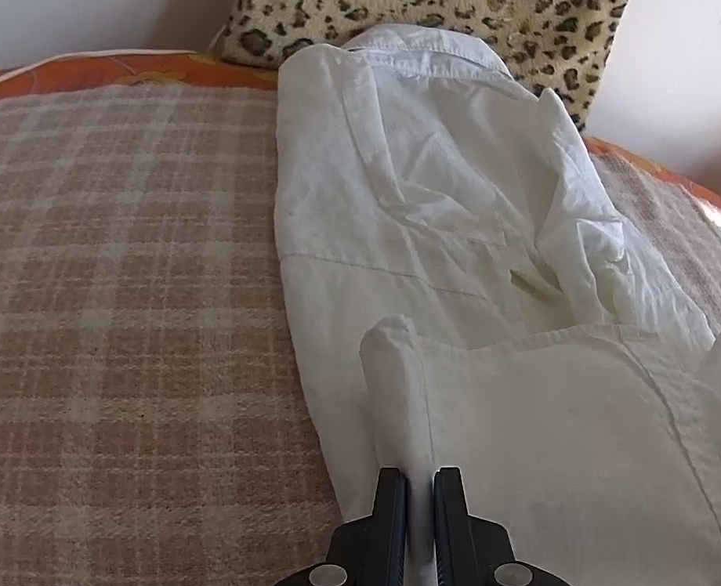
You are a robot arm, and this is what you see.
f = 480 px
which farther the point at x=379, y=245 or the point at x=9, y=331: point at x=379, y=245
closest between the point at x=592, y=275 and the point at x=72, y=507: point at x=72, y=507
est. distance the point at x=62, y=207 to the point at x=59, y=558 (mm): 163
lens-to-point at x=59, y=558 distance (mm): 105
